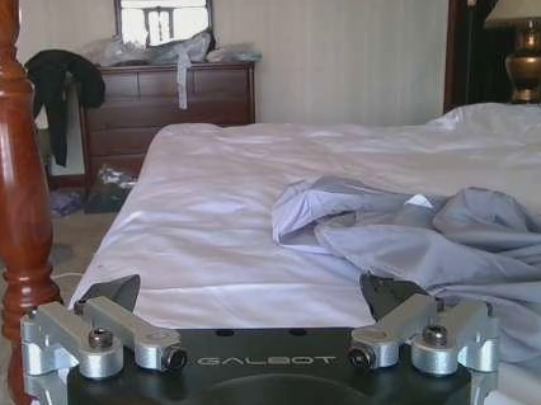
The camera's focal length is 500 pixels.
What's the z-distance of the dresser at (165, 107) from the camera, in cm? 324.6 centimeters
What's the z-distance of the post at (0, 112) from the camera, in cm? 70.4 centimeters
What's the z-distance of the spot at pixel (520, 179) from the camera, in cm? 98.0 centimeters
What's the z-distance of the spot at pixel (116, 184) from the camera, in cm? 326.3 centimeters
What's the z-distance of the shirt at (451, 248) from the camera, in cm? 46.7 centimeters
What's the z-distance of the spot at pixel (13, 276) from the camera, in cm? 77.5 centimeters
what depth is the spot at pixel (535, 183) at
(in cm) 95.1 centimeters
